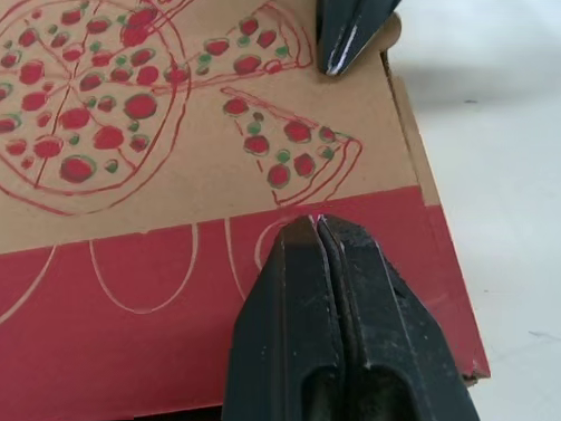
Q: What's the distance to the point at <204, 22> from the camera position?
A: About 0.150 m
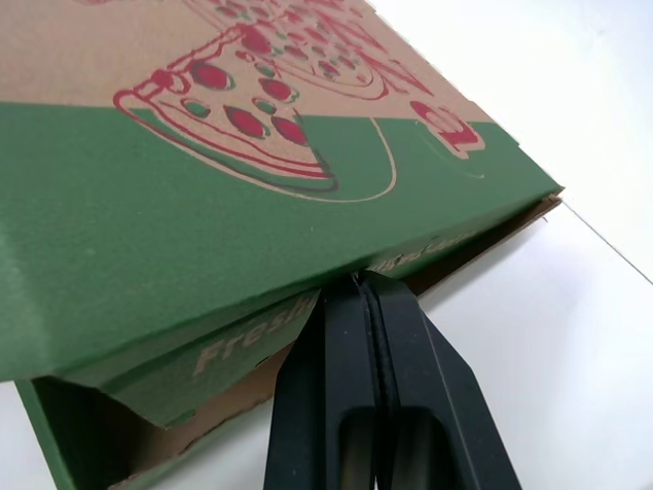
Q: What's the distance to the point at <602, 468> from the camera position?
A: About 0.174 m
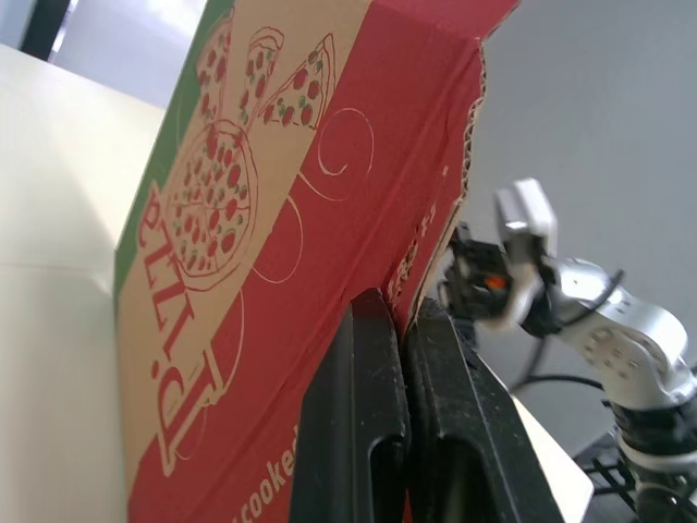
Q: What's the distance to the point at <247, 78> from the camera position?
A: About 0.177 m
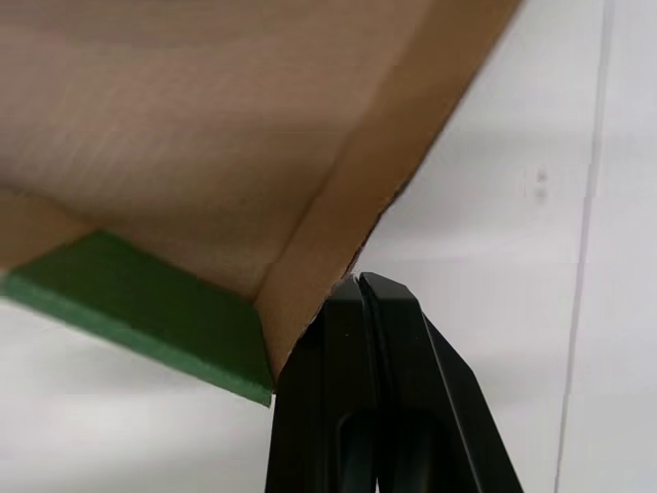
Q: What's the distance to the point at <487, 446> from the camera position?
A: About 0.057 m
